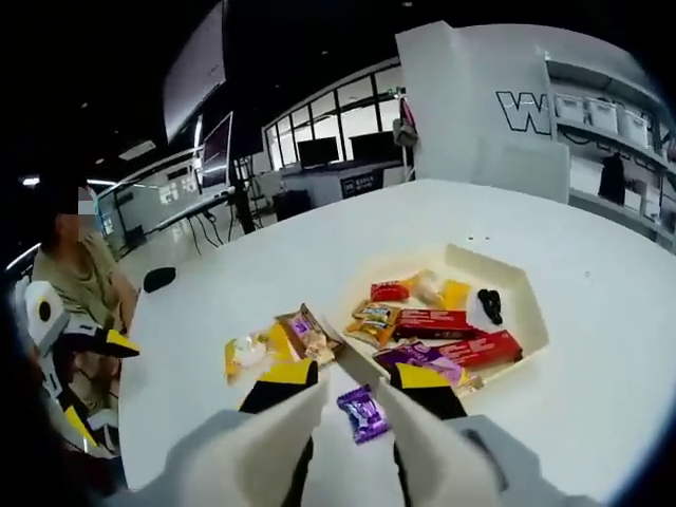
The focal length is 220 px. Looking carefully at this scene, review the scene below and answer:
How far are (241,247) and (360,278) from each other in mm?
361

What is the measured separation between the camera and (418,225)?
443mm

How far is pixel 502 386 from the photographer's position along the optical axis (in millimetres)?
127

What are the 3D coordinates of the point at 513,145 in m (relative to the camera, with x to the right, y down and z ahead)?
(1.646, -1.187, 1.539)

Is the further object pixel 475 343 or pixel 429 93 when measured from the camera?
pixel 429 93

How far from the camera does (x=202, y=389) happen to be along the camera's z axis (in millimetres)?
156

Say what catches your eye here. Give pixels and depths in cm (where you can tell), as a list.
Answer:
- small purple snack packet [362,412]: 13.0 cm
- seated person [80,296]
- brown-purple packet [306,330]: 20.1 cm
- yellow packet [248,352]: 18.2 cm
- cream tray [529,307]: 15.8 cm

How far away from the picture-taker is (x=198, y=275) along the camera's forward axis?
1.266 feet

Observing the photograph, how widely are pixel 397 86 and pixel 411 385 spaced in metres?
3.598

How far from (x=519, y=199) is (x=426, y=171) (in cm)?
189.9

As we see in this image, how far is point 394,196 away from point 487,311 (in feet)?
1.886

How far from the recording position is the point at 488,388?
0.428ft

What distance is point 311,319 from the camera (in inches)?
8.38

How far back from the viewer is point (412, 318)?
0.190m

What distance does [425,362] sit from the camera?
0.130 m

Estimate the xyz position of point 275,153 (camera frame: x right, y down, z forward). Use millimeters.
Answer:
(-1783, -2631, 4656)

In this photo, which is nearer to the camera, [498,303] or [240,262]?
[498,303]

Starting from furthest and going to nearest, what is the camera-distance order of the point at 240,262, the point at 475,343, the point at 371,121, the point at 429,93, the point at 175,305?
the point at 371,121 → the point at 429,93 → the point at 240,262 → the point at 175,305 → the point at 475,343
